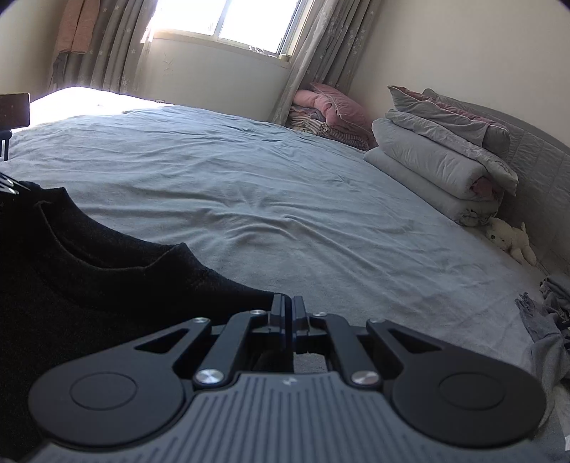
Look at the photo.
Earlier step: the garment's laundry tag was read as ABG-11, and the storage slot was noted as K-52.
How far back from the lens is the spot at pixel x=174, y=30? Measure in millimetres. Roughly is fine. Reply in plain English.
Along the camera's viewing axis, the spot at pixel x=174, y=30 is 1436 millimeters out.
Camera distance of the spot at pixel x=459, y=160? Measure in millimetres. Roughly is fine. Reply in plain English.
The depth of the spot at pixel x=459, y=160 is 839 millimeters.
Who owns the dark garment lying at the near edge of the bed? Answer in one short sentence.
The photo can't tell me who owns it.
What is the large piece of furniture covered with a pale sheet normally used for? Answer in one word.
Sleeping
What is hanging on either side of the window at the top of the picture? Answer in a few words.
Curtains
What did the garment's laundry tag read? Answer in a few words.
ABG-11
